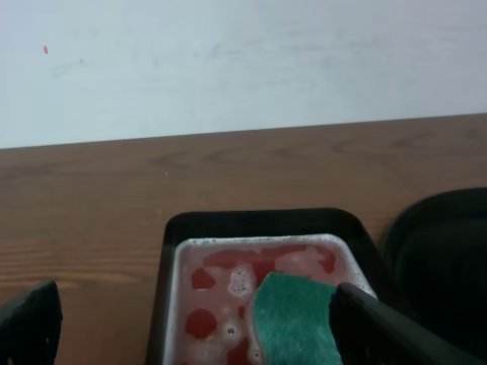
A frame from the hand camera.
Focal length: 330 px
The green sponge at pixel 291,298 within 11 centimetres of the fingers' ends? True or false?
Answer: False.
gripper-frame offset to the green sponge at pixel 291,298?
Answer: Right: 7.3 centimetres, down: 11.6 centimetres, forward: 11.5 centimetres.
